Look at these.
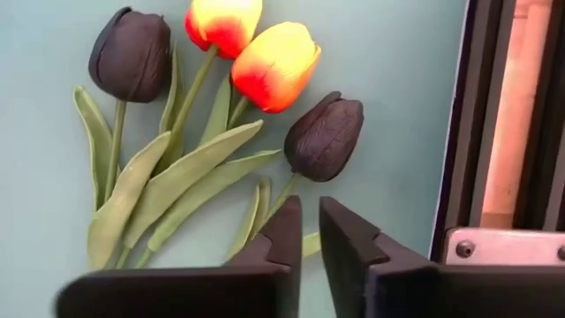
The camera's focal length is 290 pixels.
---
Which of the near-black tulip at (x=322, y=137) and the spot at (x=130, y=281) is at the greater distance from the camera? the near-black tulip at (x=322, y=137)
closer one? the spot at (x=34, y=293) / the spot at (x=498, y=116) the spot at (x=498, y=116)
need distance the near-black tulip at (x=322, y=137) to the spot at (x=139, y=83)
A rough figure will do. approximately 9 cm
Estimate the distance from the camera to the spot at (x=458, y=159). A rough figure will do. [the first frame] approximately 15 cm
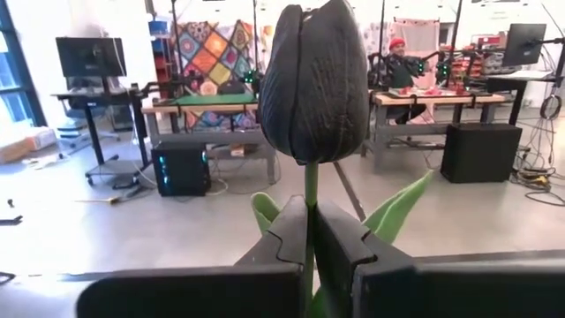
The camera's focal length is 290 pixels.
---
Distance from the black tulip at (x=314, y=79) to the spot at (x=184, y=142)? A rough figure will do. approximately 288 cm
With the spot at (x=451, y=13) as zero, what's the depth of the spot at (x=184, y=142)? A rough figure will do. approximately -89 cm
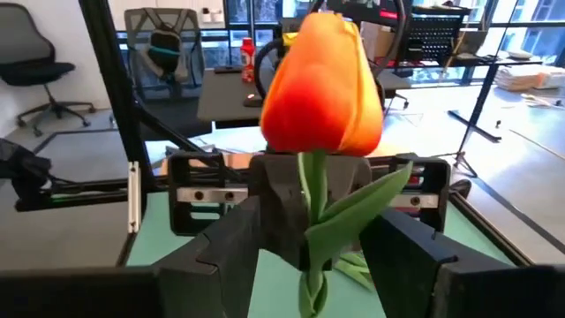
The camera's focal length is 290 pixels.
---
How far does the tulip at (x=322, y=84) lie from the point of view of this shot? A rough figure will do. approximately 9 cm
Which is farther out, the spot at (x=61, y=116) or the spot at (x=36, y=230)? the spot at (x=61, y=116)
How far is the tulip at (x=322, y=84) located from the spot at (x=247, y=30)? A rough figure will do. approximately 349 cm
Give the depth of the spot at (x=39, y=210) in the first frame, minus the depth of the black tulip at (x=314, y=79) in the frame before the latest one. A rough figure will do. 8 cm
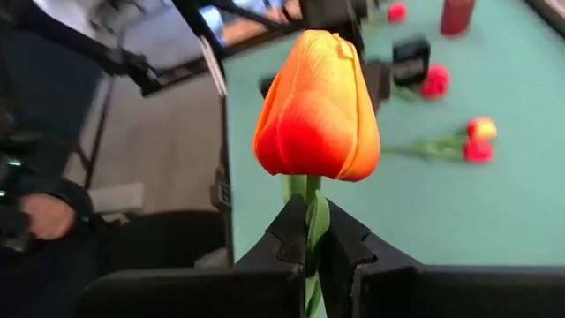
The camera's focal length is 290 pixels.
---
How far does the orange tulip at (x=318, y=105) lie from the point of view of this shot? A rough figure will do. approximately 9 cm
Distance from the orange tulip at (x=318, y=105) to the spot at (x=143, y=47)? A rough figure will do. approximately 319 cm
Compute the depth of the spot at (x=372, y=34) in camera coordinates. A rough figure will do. approximately 72 cm
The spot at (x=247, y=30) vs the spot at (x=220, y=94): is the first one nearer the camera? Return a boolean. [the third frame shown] false
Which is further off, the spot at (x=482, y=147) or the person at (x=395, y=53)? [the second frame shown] the person at (x=395, y=53)
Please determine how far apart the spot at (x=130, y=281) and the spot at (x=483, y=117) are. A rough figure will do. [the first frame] approximately 17 cm
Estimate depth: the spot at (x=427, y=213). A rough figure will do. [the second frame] approximately 246 cm
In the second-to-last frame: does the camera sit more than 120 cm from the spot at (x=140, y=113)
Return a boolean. false
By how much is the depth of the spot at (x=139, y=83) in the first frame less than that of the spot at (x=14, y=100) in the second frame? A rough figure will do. 405 cm
